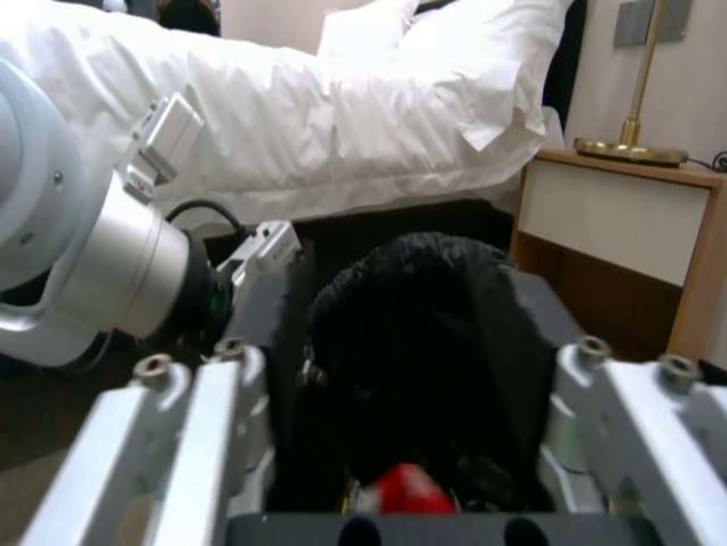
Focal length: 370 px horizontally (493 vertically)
Input: Find the distance between the spot at (x=256, y=145) and the camera. Round it.
Output: 58 cm
Input: I'd like the distance from the camera to the spot at (x=368, y=52). Round it.
Output: 161 cm
Input: which one is more distant the spot at (x=45, y=48) or the spot at (x=595, y=78)
Output: The spot at (x=595, y=78)
